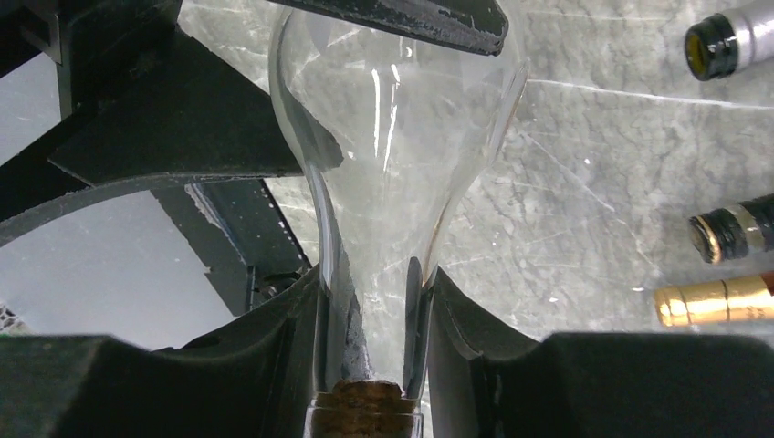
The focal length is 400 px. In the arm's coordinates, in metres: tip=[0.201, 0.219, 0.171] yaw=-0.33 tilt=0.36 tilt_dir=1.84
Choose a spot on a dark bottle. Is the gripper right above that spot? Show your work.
Dark bottle: at (729, 41)
Going straight down, the gripper lands at: (433, 122)
Gap right in the picture ≈ 0.133 m
Gap up in the picture ≈ 0.068 m
Picture right, in the arm's axes = (cos(yaw), sin(yaw)) = (cos(-0.33), sin(-0.33)) = (0.946, -0.324)
Picture up, in the arm's axes = (-sin(yaw), cos(yaw)) = (0.324, 0.946)
Move = gap right × picture right + gap up × picture up = 0.133 × (0.946, -0.324) + 0.068 × (0.324, 0.946) = (0.148, 0.021) m
Goal = tip + move = (0.201, 0.219) + (0.148, 0.021) = (0.349, 0.240) m
Distance to move = √(0.148² + 0.021²) = 0.149 m
Lined up (within 0.02 m)? 0.149 ≥ 0.02, so no
